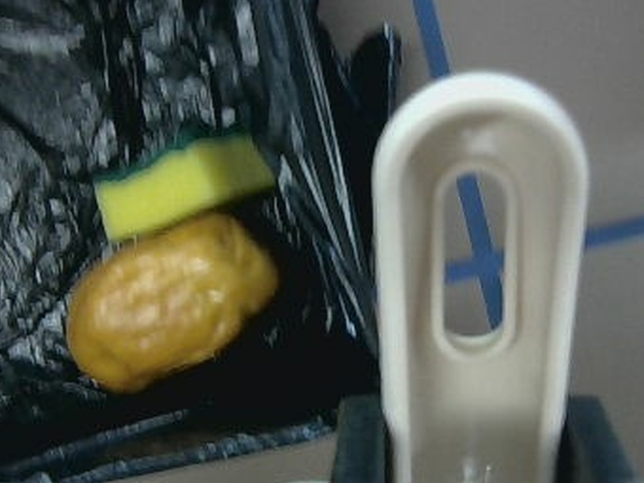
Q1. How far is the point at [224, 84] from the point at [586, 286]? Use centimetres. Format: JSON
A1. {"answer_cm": 19.4}

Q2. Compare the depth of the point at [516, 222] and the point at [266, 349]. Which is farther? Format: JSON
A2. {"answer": "point at [266, 349]"}

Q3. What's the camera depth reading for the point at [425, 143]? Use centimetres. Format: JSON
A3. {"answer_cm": 12.9}

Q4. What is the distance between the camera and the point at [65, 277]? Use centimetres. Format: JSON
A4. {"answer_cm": 41.5}

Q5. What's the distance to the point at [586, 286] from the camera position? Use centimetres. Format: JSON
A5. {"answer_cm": 40.7}

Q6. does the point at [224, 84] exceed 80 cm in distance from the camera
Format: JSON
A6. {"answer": false}

